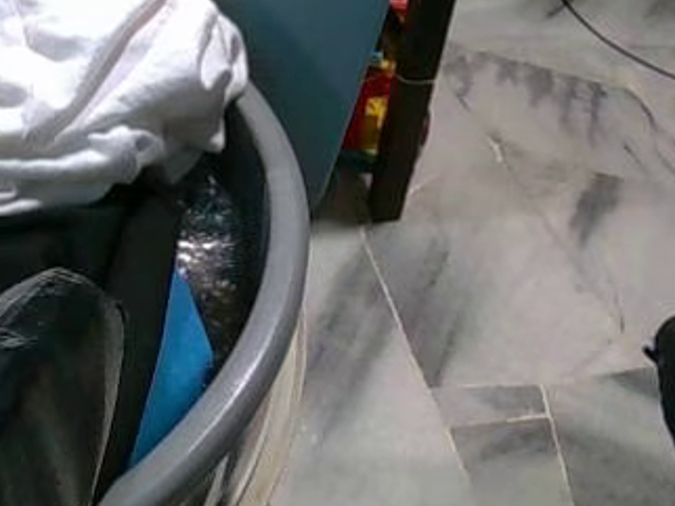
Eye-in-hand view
[request] I'm wondering how far the spot at column 518, row 408 is from the spot at column 533, row 131.
(A) 0.1 m
(B) 0.5 m
(C) 0.2 m
(D) 1.1 m
[reply] (B)
[request] How far back from the lens is the spot at column 673, row 282?
(A) 0.8 m
(B) 1.1 m
[reply] (B)
[request] what is distance of the spot at column 646, row 110 to the camera
(A) 0.6 m
(B) 0.3 m
(C) 3.0 m
(D) 1.4 m
[reply] (D)
[request] Tell me if the spot at column 644, row 156 is beyond 0.6 m from the camera.
(A) No
(B) Yes
[reply] (B)
[request] Estimate how far from the lens the spot at column 518, row 408 is.
(A) 0.6 m
(B) 1.0 m
[reply] (B)
[request] Depth of the spot at column 476, row 70 from the viewer?
(A) 0.7 m
(B) 2.8 m
(C) 0.3 m
(D) 1.4 m
[reply] (D)
